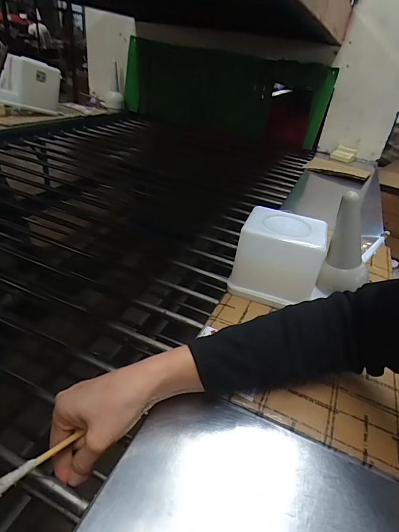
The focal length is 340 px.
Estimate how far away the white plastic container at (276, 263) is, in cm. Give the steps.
Edges: (290, 213), (267, 304)
True size ≈ 13.2 cm
Size in the image = sqrt((290 - 267)^2 + (304 - 213)^2) = 94 px
Distance = focal length * true size / size in the image = 340 * 13.2 / 94 = 47.7 cm
